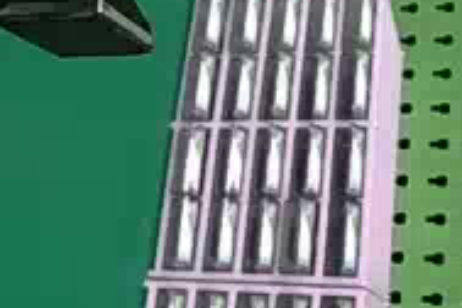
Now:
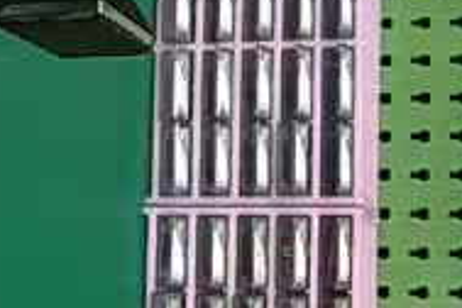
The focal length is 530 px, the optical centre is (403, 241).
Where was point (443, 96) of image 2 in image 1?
[460, 179]
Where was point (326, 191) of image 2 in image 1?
[329, 272]
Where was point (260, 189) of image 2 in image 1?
[262, 266]
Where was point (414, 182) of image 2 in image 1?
[428, 265]
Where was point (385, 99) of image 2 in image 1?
[401, 181]
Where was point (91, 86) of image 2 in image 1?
[101, 158]
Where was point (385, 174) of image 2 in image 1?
[397, 257]
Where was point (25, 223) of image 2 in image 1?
[8, 291]
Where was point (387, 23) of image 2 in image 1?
[407, 108]
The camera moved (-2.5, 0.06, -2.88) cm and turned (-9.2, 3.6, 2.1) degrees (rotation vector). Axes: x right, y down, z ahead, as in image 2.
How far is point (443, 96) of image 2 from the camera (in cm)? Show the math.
Same point in image 1: (460, 179)
Lens distortion: small
Corrected for the turn = (460, 179) rotated by (9.2, -3.6, -2.1) degrees = (424, 89)
Parallax in x = 424 - 443 = -19 px
Pixels from centre = 424 - 403 = 21 px
Depth = (focal length * move right - pixels from centre * move ahead) / parallax = (530 * (-2.5) - 21 * (-2.88)) / (-19) = (-1325 - (-60.48)) / (-19) = -1264.52 / (-19) = 66.6 cm
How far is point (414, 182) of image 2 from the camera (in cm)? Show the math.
Same point in image 1: (428, 265)
Lens distortion: small
Corrected for the turn = (428, 265) rotated by (9.2, -3.6, -2.1) degrees = (394, 179)
Parallax in x = 394 - 414 = -20 px
Pixels from centre = 394 - 403 = -9 px
Depth = (focal length * move right - pixels from centre * move ahead) / parallax = (530 * (-2.5) - (-9) * (-2.88)) / (-20) = (-1325 - 25.92) / (-20) = -1350.92 / (-20) = 67.5 cm
